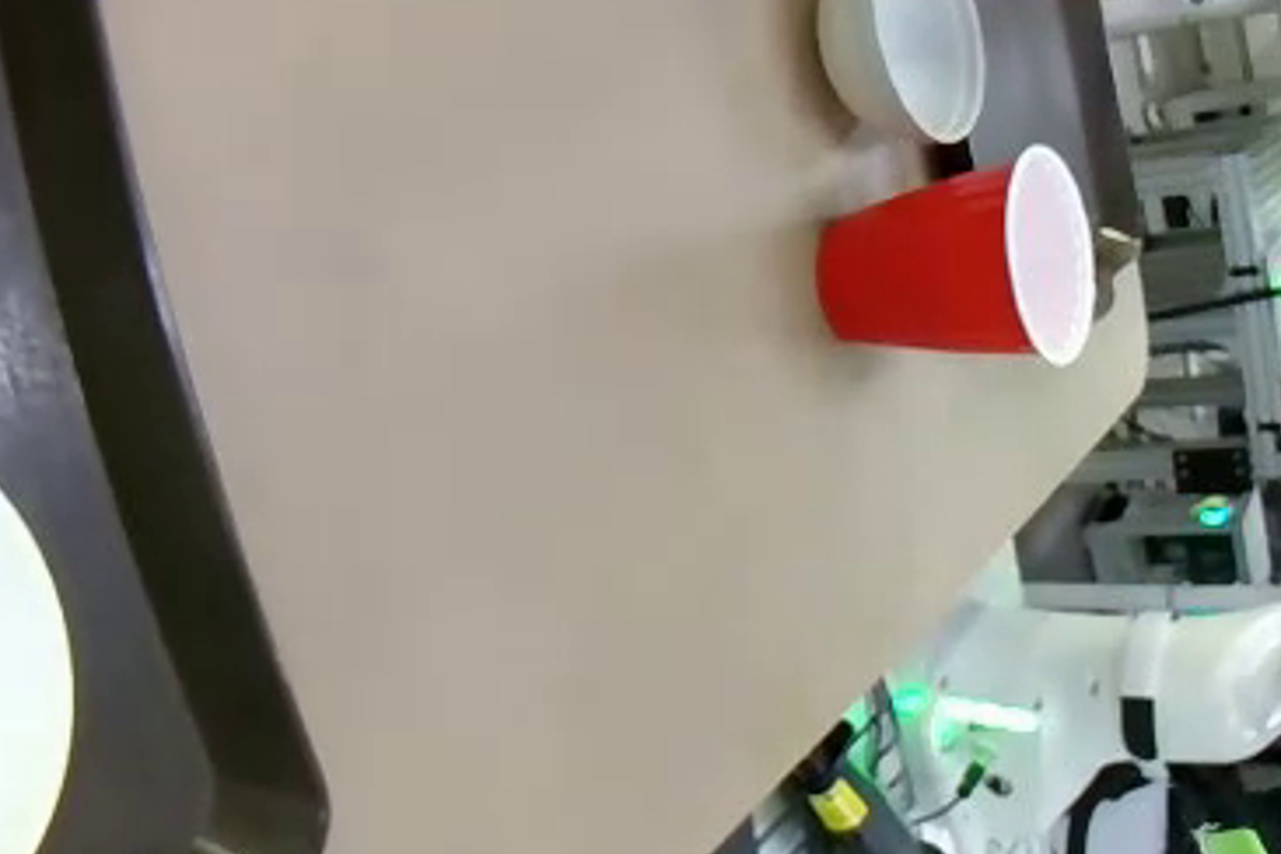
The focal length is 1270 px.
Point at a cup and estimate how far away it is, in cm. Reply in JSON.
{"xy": [971, 264], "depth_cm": 53.4}
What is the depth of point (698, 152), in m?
0.516
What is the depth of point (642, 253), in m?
0.485
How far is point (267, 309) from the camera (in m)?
0.343
